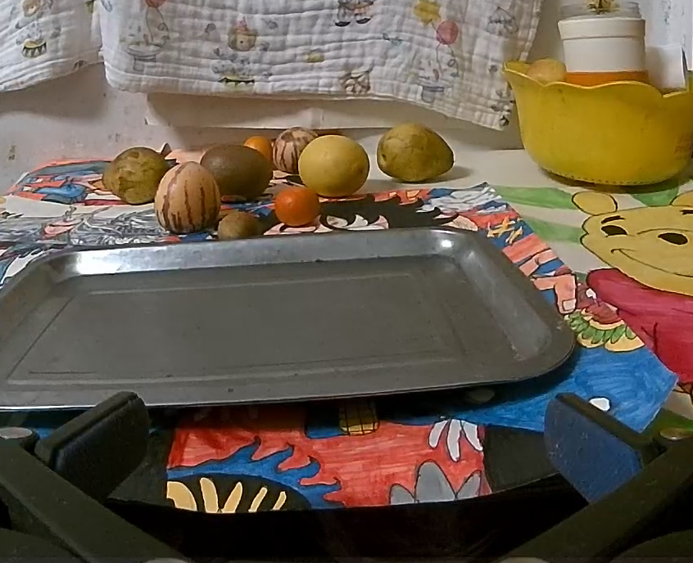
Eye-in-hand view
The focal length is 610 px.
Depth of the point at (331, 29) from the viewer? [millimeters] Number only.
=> 595
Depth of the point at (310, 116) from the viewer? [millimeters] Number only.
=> 642
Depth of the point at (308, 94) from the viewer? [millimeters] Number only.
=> 620
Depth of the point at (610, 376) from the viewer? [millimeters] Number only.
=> 222
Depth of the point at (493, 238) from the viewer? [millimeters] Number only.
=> 402
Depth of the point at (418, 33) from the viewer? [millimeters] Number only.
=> 589
